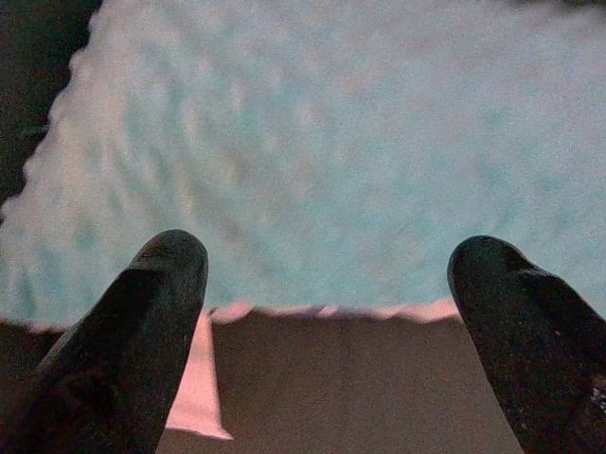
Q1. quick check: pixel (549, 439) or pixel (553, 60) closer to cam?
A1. Pixel (549, 439)

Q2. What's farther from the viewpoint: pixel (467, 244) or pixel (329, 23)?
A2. Pixel (329, 23)

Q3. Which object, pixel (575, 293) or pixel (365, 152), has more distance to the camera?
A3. Pixel (365, 152)

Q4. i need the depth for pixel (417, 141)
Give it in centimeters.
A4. 15.5 centimeters

